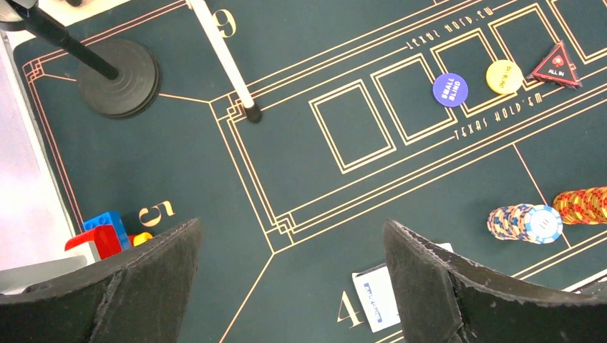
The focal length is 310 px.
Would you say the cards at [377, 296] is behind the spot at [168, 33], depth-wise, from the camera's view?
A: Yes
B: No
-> B
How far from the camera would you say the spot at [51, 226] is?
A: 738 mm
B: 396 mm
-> B
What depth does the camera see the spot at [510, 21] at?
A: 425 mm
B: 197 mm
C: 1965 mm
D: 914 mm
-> A
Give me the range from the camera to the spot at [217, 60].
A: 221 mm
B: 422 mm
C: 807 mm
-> B
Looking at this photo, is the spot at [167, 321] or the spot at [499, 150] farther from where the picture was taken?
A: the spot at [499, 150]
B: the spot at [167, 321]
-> A
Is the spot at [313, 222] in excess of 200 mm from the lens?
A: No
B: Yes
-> B
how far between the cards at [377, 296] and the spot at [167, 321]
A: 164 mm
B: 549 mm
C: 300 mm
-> C
